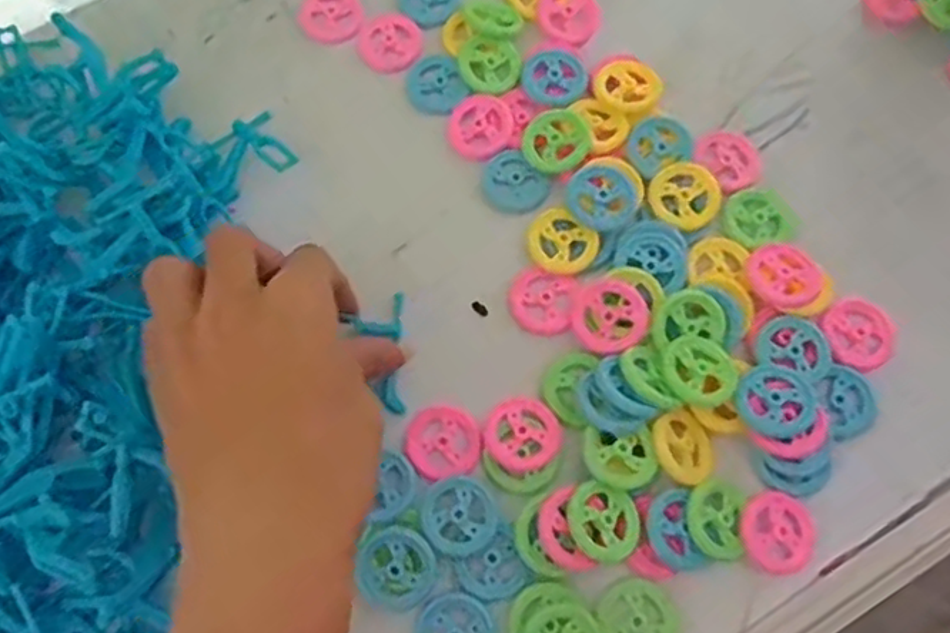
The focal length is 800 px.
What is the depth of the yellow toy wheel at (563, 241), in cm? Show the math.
Edges: (531, 221), (591, 267)
True size ≈ 3.2 cm
Size in pixels = √((591 − 531)² + (267 − 221)²) = 76 px
Distance from the camera = focal length × true size / size in pixels = 800 × 3.2 / 76 = 33.7 cm
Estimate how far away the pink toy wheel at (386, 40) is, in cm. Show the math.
Edges: (356, 43), (424, 43)
True size ≈ 3.2 cm
Size in pixels = 424 − 356 = 68 px
Distance from the camera = focal length × true size / size in pixels = 800 × 3.2 / 68 = 37.6 cm
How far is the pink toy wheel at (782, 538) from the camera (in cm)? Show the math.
Edges: (777, 491), (777, 575)
True size ≈ 3.2 cm
Size in pixels = 575 − 491 = 84 px
Distance from the camera = focal length × true size / size in pixels = 800 × 3.2 / 84 = 30.5 cm
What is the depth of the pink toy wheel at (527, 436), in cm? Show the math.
Edges: (482, 436), (563, 436)
True size ≈ 3.2 cm
Size in pixels = 563 − 482 = 81 px
Distance from the camera = focal length × true size / size in pixels = 800 × 3.2 / 81 = 31.6 cm
